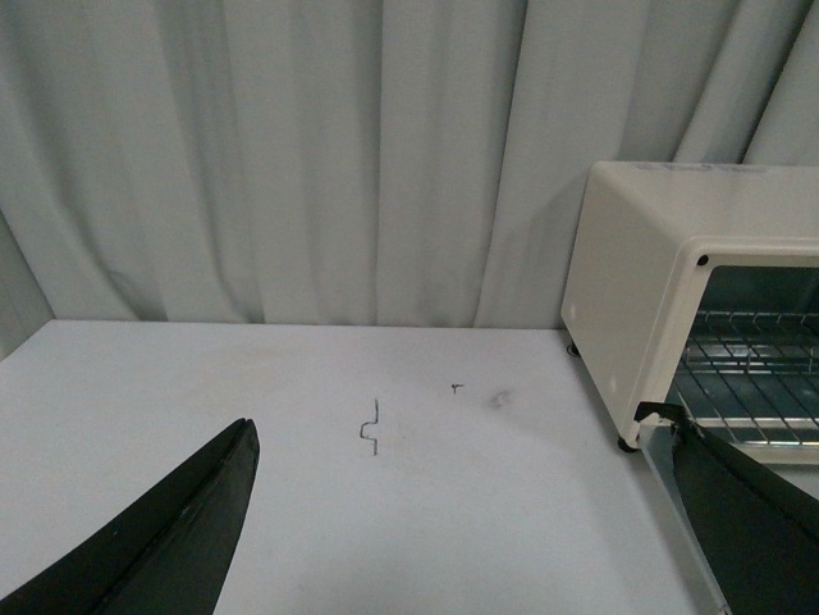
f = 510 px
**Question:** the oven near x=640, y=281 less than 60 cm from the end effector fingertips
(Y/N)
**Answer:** Y

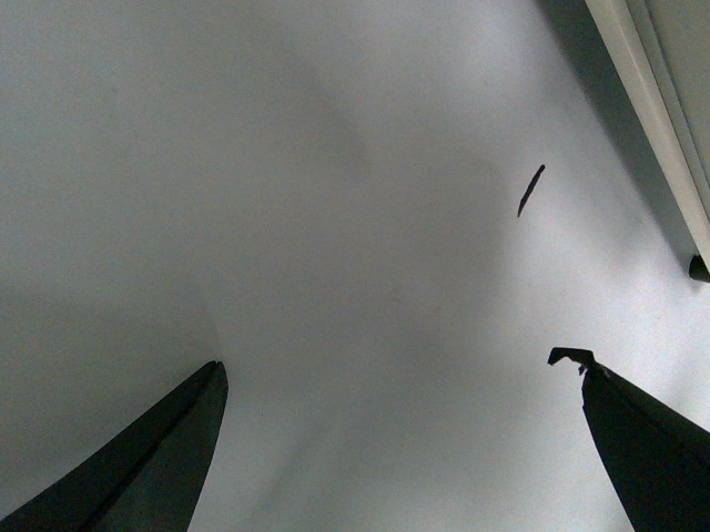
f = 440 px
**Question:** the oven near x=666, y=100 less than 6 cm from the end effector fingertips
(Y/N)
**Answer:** N

